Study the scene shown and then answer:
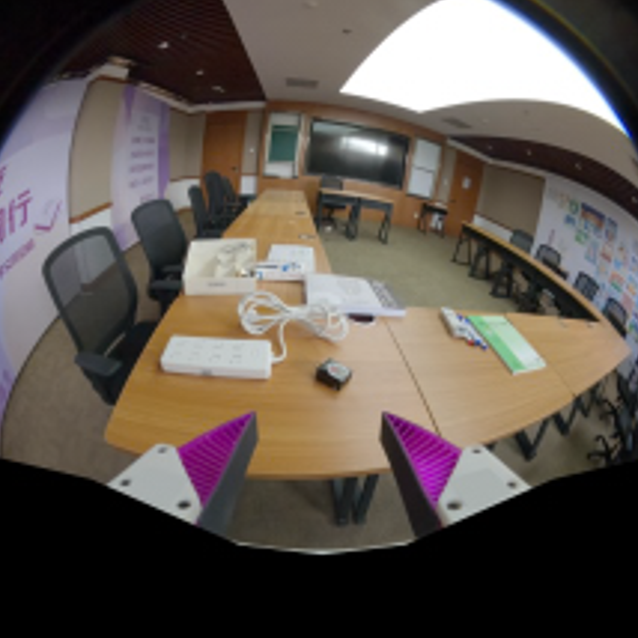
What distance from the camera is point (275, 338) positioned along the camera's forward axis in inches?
22.96

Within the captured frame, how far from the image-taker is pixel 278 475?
12.72 inches

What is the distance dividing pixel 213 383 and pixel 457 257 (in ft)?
16.67

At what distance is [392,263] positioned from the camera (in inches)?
132.49

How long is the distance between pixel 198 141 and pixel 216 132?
44.0 cm

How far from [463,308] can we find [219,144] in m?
5.57

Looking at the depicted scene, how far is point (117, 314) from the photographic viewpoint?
91.5 cm

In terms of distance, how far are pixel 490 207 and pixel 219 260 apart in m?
7.29

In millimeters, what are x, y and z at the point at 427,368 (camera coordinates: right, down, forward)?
(248, 112, 552)

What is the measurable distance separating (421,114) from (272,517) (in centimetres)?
581.1

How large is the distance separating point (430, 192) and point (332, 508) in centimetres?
661.4

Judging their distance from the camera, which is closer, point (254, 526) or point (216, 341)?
point (216, 341)

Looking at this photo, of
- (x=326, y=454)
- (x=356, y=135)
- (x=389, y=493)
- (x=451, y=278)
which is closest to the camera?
(x=326, y=454)

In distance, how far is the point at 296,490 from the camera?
93.8 cm

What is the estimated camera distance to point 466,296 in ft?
9.34

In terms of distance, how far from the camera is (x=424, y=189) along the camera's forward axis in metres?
5.41

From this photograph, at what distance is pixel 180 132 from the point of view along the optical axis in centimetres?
361.6

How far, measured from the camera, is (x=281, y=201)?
89.31 inches

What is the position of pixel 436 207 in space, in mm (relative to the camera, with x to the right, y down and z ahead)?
(2844, -2708, 5444)

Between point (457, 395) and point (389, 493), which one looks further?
point (389, 493)

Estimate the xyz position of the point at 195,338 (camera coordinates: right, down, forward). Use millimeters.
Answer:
(-257, 40, 498)

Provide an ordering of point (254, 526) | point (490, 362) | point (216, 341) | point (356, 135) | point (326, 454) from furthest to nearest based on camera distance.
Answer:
point (356, 135) > point (254, 526) > point (490, 362) > point (216, 341) > point (326, 454)

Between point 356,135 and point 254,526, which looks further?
point 356,135
